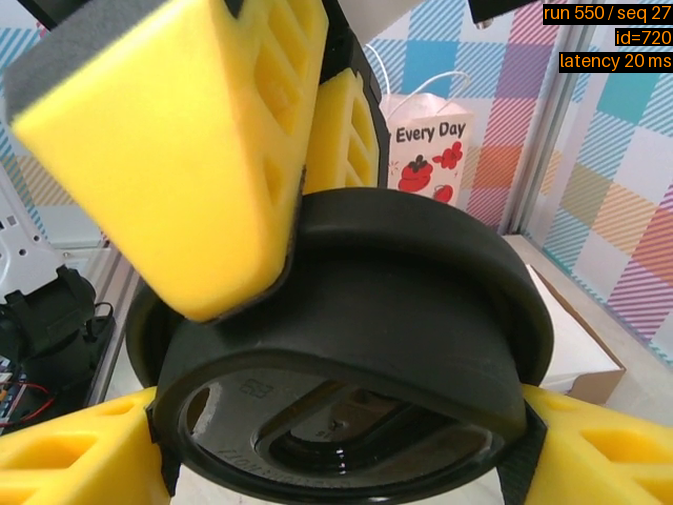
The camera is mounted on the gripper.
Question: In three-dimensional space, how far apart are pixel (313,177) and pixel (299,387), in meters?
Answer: About 0.039 meters.

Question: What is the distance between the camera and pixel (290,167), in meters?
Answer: About 0.060 meters.

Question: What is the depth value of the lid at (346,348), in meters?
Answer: About 0.057 meters.

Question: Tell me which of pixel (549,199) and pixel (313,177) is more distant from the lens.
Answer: Pixel (549,199).

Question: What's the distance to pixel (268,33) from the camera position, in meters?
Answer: About 0.061 meters.

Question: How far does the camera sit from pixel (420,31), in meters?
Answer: About 0.637 meters.

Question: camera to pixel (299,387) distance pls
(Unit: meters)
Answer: About 0.068 meters.

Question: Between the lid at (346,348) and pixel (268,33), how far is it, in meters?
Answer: About 0.047 meters.

